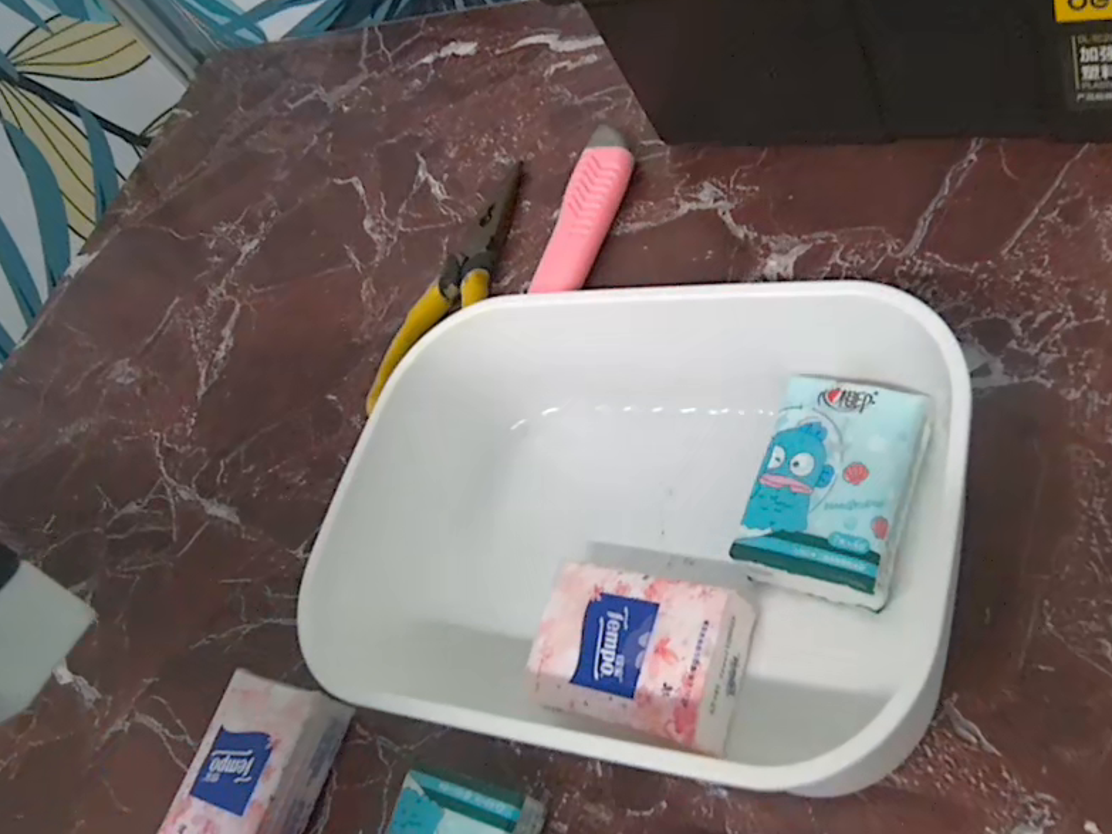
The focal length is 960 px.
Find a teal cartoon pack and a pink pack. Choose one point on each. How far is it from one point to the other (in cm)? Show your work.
Teal cartoon pack: pixel (825, 486), depth ≈ 34.0 cm
Pink pack: pixel (641, 654), depth ≈ 33.8 cm
Offset in the image plane ≈ 8.5 cm
Depth offset = 34.0 - 33.8 = 0.2 cm
Total distance = √(offset in the image plane² + depth offset²) = √(8.5² + 0.2²) = 8.5 cm
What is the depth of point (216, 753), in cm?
39.4
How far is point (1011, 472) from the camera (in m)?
0.353
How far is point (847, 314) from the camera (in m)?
0.344
